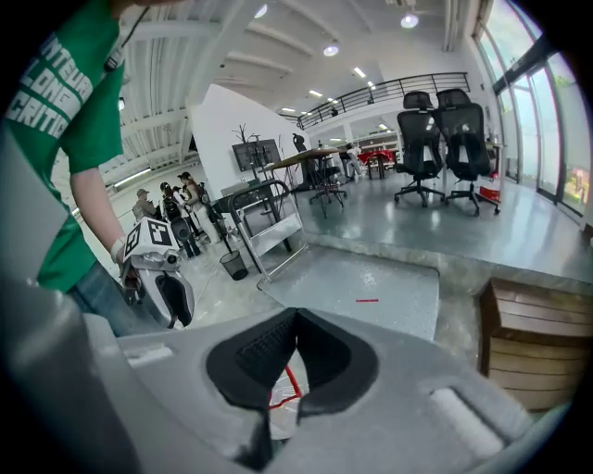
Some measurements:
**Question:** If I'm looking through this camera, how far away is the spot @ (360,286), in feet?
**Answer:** ~2.5ft

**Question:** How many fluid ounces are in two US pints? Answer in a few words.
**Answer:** 32 fluid ounces

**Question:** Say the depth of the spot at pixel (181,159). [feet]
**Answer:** ~11.3ft

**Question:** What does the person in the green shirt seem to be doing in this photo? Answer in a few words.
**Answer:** Handling a gripper device

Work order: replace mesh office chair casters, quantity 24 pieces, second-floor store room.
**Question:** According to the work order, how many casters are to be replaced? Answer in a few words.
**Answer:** 24 pieces

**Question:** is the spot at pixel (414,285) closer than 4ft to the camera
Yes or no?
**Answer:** yes

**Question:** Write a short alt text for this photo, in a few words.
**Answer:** Fisheye gripper view of a bright, open office

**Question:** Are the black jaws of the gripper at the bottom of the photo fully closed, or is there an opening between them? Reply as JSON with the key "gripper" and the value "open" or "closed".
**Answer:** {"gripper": "open"}

